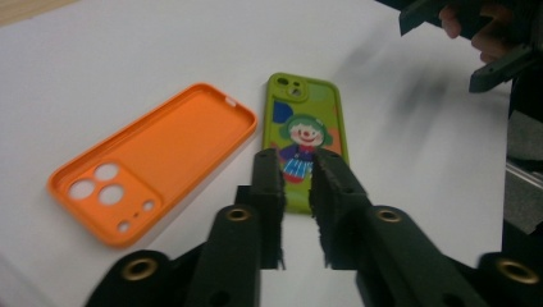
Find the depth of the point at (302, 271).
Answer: 7.3 inches or so.
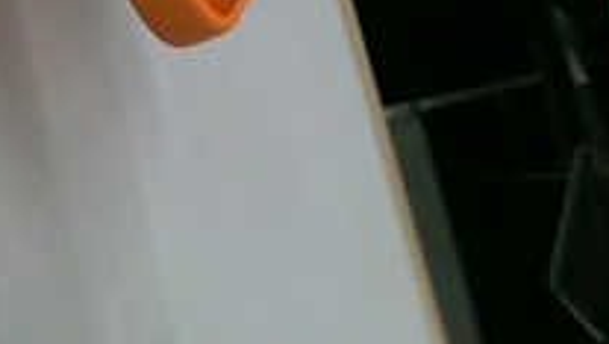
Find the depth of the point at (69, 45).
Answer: 7.2 inches or so.
